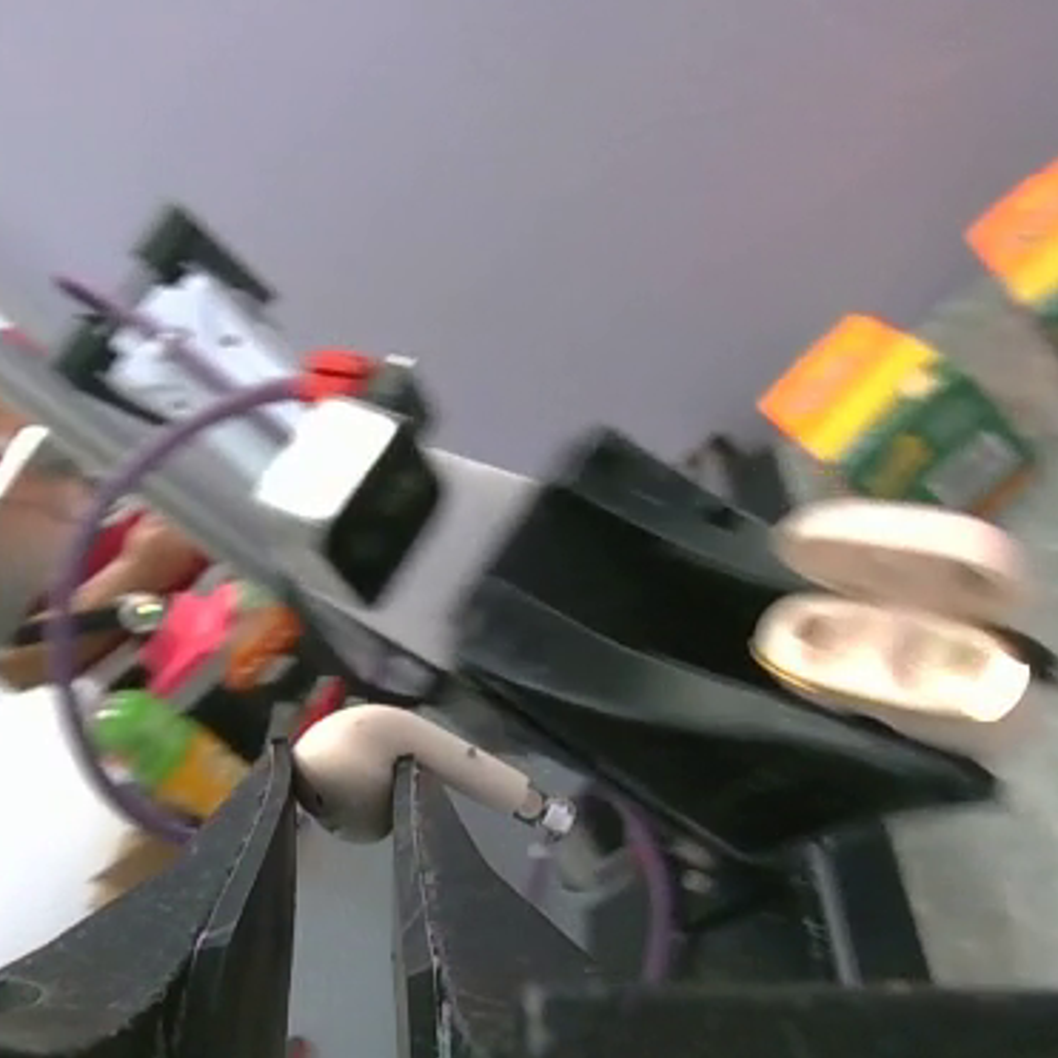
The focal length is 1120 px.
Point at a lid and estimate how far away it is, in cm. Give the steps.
Position in the image: (933, 560)
Endpoints: (777, 529), (1026, 578)
Size in the image = sqrt((1026 - 777)**2 + (578 - 529)**2) = 254 px
Actual size ~ 5.3 cm
Distance = focal length * actual size / size in the image = 1120 * 5.3 / 254 = 23.4 cm
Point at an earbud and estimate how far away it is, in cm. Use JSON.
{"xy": [346, 759], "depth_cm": 13.9}
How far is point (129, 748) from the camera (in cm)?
90.2
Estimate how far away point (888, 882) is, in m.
0.462
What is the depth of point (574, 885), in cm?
61.3
